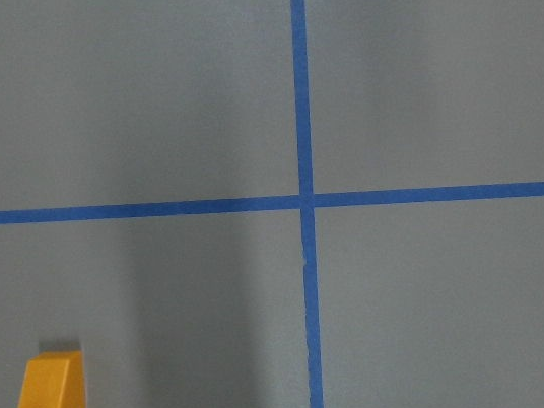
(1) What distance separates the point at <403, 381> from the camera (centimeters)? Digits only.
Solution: 33.8
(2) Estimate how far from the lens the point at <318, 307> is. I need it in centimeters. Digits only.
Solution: 34.1
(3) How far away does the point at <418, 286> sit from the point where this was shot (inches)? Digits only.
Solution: 13.2
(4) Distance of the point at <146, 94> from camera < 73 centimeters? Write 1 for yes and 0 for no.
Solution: 1
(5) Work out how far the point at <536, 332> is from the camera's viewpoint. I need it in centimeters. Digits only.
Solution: 33.0
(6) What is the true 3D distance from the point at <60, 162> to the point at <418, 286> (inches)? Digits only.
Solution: 10.9
